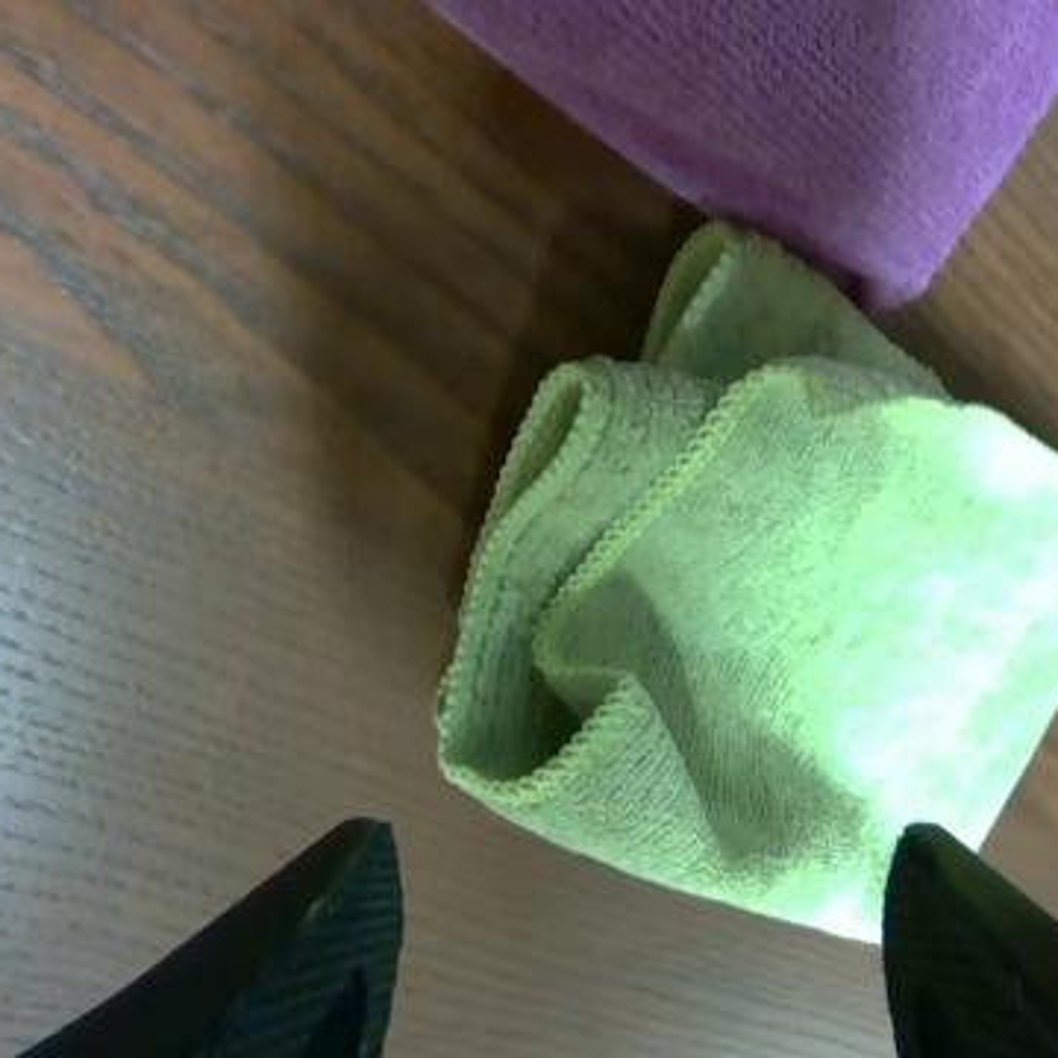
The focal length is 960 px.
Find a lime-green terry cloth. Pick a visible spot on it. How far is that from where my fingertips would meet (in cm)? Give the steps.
Where the fingertips would meet: pixel (624, 869), depth ≈ 9.5 cm
Lime-green terry cloth: pixel (797, 571), depth ≈ 18.8 cm
Ahead = object depth - fingertip depth = 18.8 - 9.5 = 9.3 cm
Right of the fingertips ≈ 3.3 cm
Down from the fingertips ≈ -2.6 cm
Total distance = √(ahead² + right² + down²) = √(9.3² + 3.3² + (-2.6)²) = 10.2 cm
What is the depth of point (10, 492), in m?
0.153
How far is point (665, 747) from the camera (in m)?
0.165
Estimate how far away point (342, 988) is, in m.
0.081
